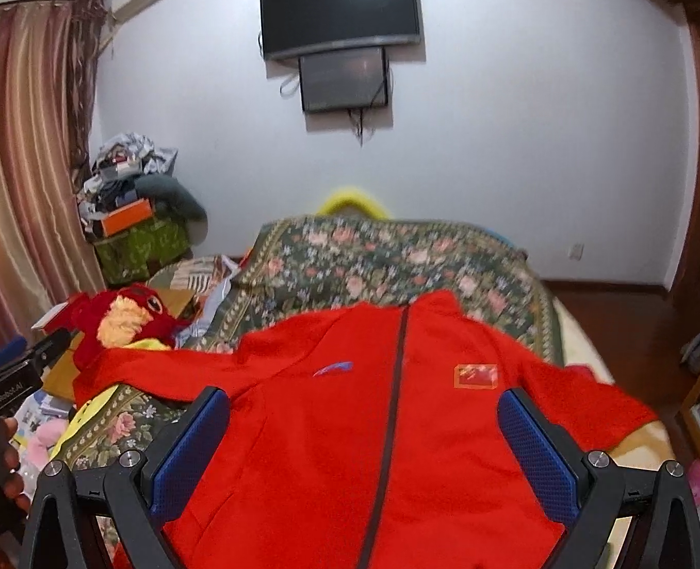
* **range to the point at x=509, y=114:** 121 centimetres.
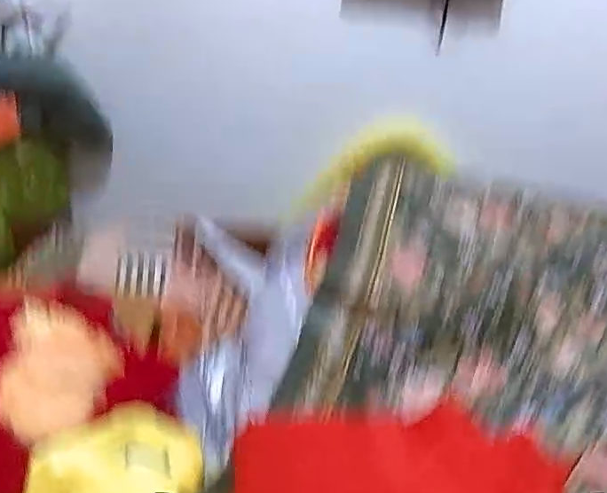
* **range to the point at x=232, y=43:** 145 centimetres.
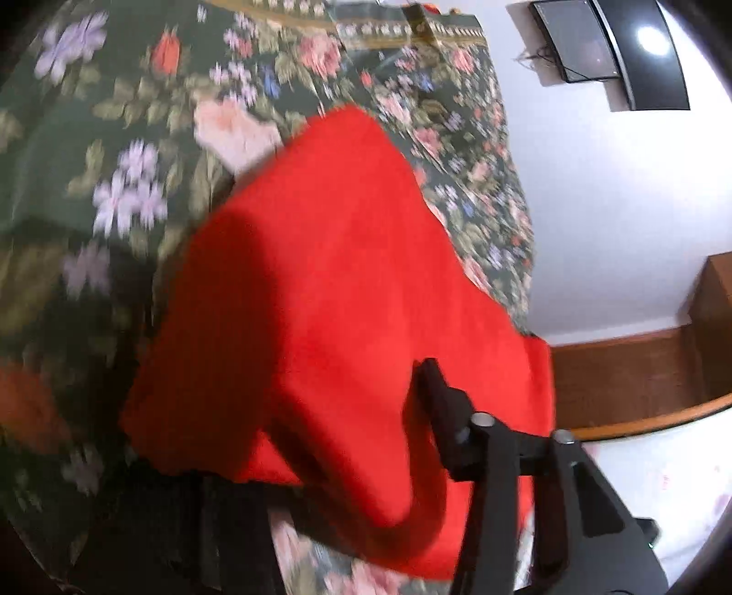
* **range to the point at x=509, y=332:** 21 centimetres.
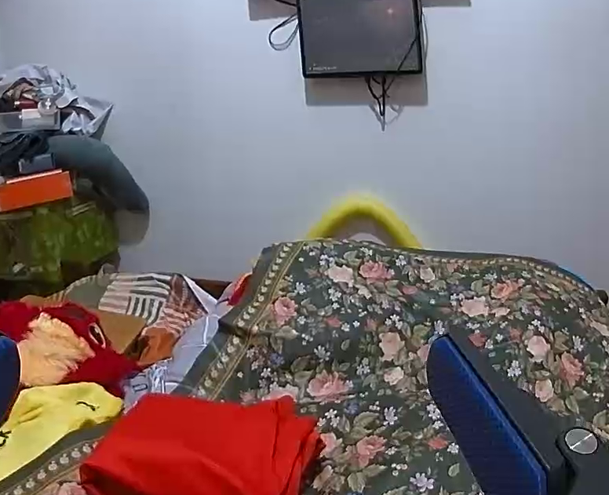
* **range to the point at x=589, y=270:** 156 centimetres.
